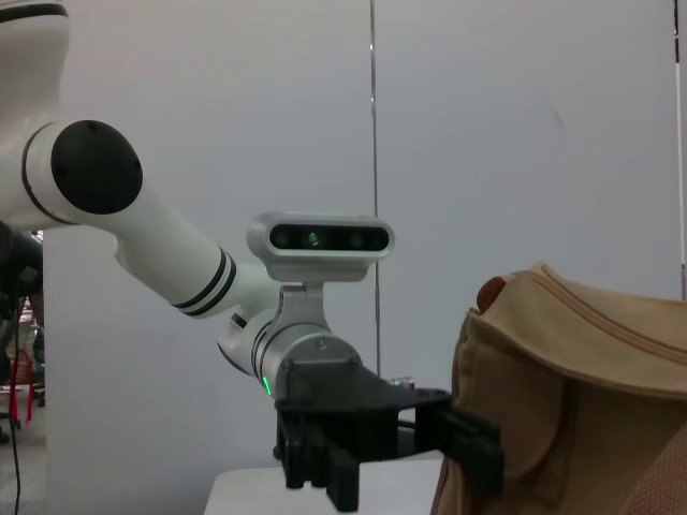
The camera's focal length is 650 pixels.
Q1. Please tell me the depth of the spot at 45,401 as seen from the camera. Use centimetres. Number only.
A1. 75.7

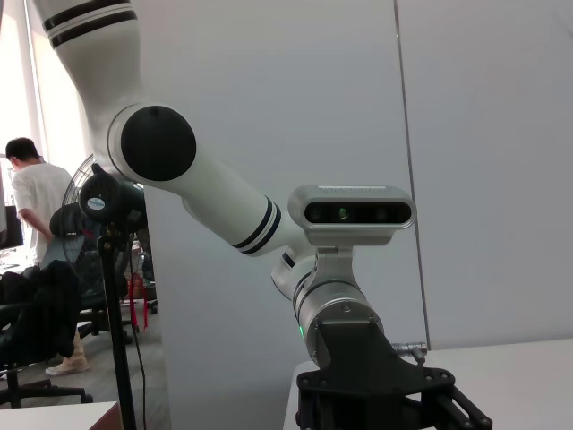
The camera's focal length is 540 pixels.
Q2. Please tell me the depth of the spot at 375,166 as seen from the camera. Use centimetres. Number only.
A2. 77.0

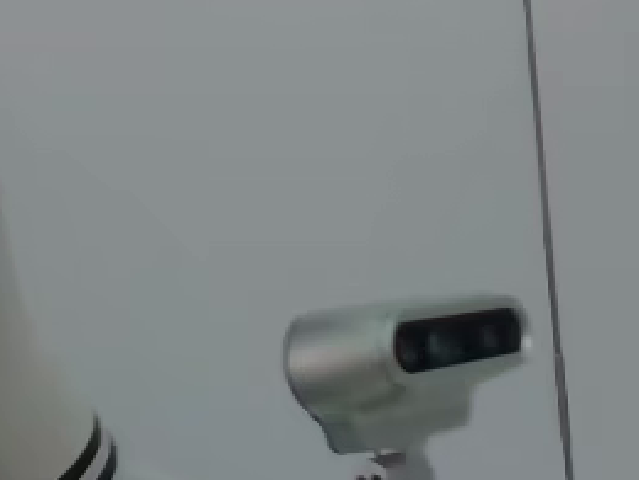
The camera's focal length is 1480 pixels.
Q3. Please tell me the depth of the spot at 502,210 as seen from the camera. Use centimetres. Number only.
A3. 78.8

